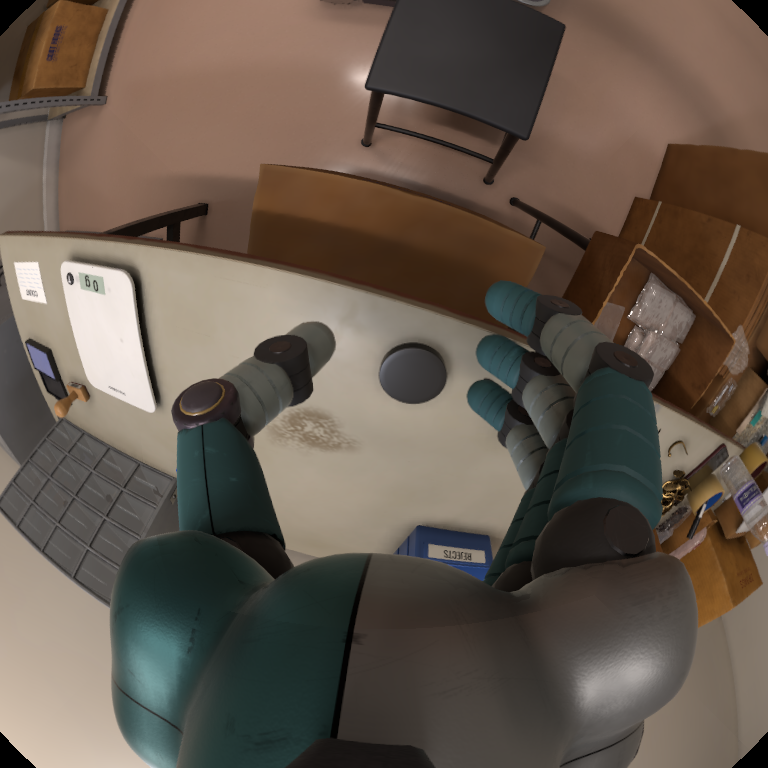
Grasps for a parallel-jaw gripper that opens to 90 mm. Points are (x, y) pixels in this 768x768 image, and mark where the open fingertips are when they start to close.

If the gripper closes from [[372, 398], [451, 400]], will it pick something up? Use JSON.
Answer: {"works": false, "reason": "slips"}

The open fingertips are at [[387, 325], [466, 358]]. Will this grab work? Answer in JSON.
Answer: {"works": false, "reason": "slips"}

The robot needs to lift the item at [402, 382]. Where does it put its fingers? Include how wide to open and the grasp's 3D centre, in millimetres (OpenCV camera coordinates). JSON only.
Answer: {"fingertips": [[368, 370], [457, 373]], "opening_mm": 89, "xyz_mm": [29, -12, 307]}

